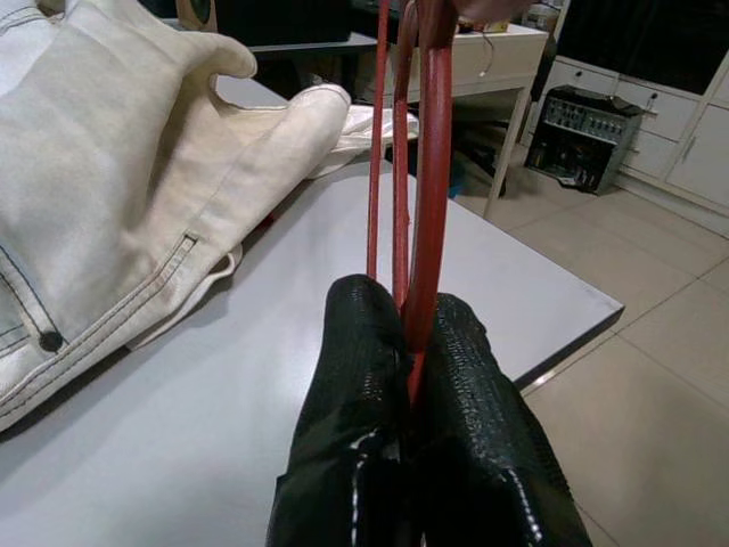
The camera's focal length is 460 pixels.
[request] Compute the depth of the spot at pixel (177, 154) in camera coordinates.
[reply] 296mm
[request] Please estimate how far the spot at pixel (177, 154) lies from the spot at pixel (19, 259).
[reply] 125mm
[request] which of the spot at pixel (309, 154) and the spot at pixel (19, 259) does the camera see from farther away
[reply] the spot at pixel (309, 154)
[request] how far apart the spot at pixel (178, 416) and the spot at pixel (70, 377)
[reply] 52mm
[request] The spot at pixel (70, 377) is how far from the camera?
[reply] 211mm
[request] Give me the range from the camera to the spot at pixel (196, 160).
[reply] 305mm
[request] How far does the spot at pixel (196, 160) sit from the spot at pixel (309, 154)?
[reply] 96mm
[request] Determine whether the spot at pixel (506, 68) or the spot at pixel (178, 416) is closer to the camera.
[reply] the spot at pixel (178, 416)
